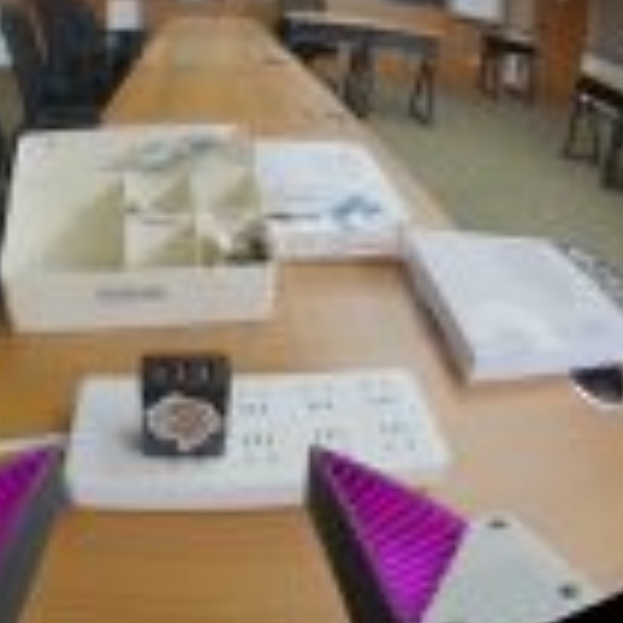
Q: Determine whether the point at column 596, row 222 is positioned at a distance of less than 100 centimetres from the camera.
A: No.
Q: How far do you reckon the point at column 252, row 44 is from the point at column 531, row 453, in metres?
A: 1.795
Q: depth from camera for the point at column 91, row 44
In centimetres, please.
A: 221.0
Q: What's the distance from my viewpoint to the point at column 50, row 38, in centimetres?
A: 183.1
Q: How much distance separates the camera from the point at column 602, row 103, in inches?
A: 124.1
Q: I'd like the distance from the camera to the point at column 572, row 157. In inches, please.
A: 148.5
